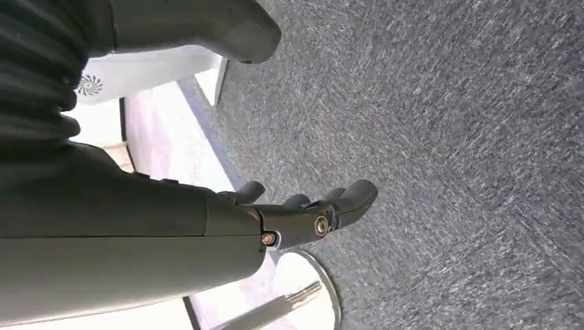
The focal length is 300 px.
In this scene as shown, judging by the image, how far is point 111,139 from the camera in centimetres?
391.7

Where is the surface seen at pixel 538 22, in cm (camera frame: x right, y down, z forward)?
(38.4, -22.6, 46.0)

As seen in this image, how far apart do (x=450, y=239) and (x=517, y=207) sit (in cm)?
15.5

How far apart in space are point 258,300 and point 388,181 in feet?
3.734

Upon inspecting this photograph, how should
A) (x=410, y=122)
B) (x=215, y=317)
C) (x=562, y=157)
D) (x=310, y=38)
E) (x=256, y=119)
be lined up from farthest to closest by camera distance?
1. (x=215, y=317)
2. (x=256, y=119)
3. (x=310, y=38)
4. (x=410, y=122)
5. (x=562, y=157)

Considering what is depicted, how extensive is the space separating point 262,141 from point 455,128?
29.91 inches

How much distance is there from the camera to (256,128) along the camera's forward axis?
1.228 m

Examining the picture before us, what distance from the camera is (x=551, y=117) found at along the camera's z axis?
18.41 inches

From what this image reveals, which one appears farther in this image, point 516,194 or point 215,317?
point 215,317

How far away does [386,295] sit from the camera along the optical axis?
0.821 m

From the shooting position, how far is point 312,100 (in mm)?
922

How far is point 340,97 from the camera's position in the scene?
0.826m

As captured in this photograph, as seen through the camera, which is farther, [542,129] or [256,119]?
[256,119]

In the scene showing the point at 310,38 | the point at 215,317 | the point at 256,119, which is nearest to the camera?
the point at 310,38

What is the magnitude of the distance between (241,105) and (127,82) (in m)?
0.462

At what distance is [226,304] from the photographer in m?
2.005

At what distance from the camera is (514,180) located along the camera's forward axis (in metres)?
0.524

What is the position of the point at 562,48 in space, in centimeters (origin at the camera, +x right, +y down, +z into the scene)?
(40.6, -17.9, 44.4)

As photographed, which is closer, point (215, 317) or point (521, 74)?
point (521, 74)

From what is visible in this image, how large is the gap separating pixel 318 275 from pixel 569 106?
0.803m

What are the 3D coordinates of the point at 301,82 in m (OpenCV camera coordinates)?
(0.028, -0.271, 0.947)

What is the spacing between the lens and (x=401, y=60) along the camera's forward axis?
2.156ft

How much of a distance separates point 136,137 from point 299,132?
3082 millimetres
